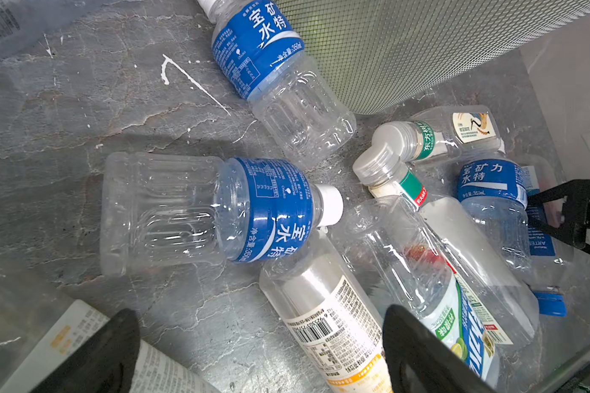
from the fingertips, is the beige-orange label @ (338, 332) under 3 inches away
No
How far vertically does the blue-labelled bottle @ (261, 58) sit from the gripper's forward line, in the gripper's own frame? Report lengths in inches. Use a full sentence.
In the end effector frame, the vertical misalignment between the approach axis and the blue-labelled bottle @ (261, 58) is 2.3 inches up.
If we only count the gripper's forward direction, how far is the white-labelled bottle @ (315, 294) from the fingertips? Report lengths in inches. Use a full sentence.
Along the gripper's pointing direction, the white-labelled bottle @ (315, 294) lies ahead of the fingertips by 2.5 inches.
What's the horizontal offset of the white-labelled bottle @ (315, 294) from the tool tip in this view? Report lengths in inches. Use a full sentence.
Centering the tool tip on the white-labelled bottle @ (315, 294) calls for a sideways translation of 1.4 inches to the right.
How far is it, along the gripper's heading, from the fingertips to the blue-labelled bottle @ (261, 58)? Report lengths in inches. Use a full sentence.
The blue-labelled bottle @ (261, 58) lies ahead of the gripper tips, along the gripper axis, by 6.1 inches.
